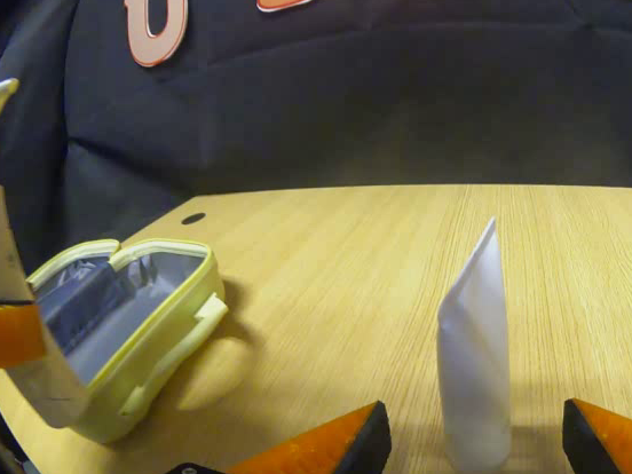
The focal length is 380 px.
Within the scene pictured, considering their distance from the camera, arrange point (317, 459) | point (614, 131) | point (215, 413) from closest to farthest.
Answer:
point (317, 459), point (215, 413), point (614, 131)

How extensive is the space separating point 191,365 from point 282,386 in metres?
0.115

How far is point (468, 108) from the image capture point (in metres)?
0.528

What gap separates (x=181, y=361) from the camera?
0.343 m

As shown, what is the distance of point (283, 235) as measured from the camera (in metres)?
0.603

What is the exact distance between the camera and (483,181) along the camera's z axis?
0.601m

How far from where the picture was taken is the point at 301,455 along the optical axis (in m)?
0.110

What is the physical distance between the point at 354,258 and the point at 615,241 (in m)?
0.349

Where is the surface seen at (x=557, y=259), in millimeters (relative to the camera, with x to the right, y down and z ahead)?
(275, 29, 358)

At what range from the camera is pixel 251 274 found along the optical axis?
51.2 centimetres

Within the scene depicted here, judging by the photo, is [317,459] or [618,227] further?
[618,227]

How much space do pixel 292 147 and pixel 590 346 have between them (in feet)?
2.087

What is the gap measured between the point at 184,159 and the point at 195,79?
0.227 m

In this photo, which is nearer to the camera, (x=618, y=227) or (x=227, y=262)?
(x=618, y=227)

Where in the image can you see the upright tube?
[475, 368]

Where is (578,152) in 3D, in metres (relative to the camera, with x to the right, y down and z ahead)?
(0.422, -0.171, 0.486)

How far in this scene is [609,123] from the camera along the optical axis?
428 mm

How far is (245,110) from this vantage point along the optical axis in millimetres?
703
